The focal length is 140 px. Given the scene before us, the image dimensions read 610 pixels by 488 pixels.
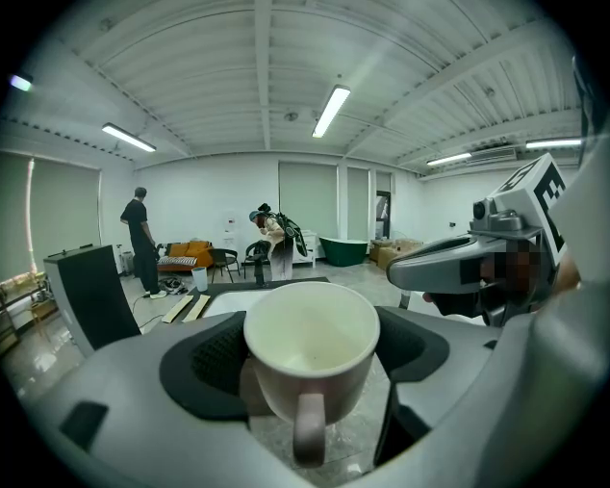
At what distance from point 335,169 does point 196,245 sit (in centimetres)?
368.7

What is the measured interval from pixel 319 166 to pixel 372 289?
2.962 m

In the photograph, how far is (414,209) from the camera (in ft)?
12.809

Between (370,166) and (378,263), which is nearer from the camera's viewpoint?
(378,263)

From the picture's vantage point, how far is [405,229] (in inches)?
155.50

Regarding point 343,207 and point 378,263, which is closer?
point 378,263

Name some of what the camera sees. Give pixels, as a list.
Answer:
- cream mug [310, 358]

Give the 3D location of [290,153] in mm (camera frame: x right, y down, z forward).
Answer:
(-347, -2090, 3015)

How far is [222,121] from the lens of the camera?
1775 millimetres

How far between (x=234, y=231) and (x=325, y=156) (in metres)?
2.754

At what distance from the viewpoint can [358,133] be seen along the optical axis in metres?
2.344

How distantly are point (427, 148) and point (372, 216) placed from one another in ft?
7.092

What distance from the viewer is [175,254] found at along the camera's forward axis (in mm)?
2476

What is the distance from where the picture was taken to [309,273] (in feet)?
9.085

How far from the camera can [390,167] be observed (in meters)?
3.579

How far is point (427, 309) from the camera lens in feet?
2.658

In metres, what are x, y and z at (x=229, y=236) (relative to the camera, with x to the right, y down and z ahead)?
(-1.540, -0.155, 2.766)
